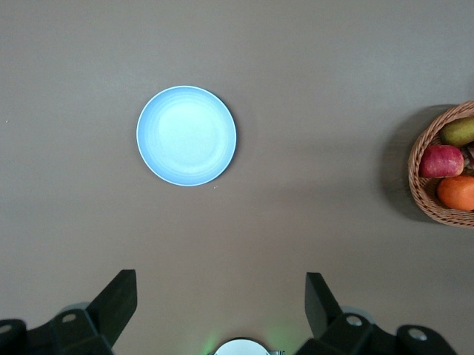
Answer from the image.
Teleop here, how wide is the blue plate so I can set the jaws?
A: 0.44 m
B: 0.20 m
B
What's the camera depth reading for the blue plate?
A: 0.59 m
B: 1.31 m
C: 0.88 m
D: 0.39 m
A
